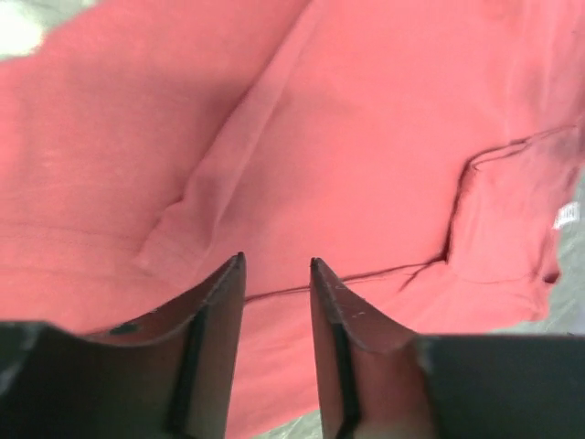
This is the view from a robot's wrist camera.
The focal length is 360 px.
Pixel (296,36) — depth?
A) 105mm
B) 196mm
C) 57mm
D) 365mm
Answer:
B
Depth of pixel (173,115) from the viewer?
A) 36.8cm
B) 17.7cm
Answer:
B
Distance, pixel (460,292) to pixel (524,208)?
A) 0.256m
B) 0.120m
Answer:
B
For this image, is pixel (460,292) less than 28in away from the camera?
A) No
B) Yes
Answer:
B
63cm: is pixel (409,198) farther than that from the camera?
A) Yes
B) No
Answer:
B
